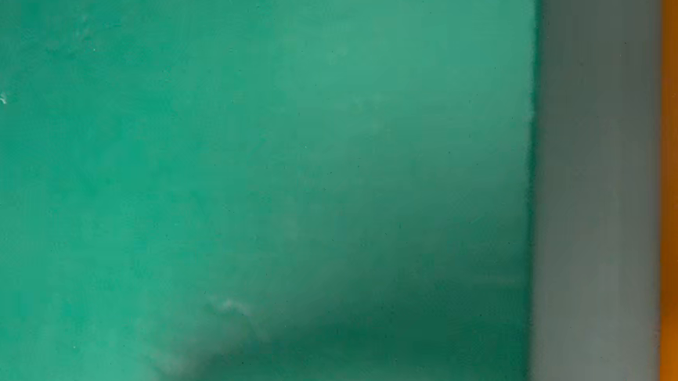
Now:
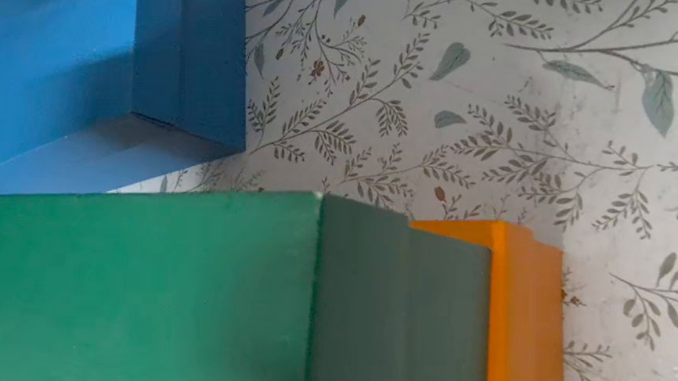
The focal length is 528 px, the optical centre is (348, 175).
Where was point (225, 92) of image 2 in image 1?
out of view
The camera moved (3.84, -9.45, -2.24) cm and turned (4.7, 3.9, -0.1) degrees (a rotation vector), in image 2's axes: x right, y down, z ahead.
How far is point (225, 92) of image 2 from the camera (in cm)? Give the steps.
Same point in image 1: out of view, so can't triangulate
Estimated depth ≈ 45.4 cm
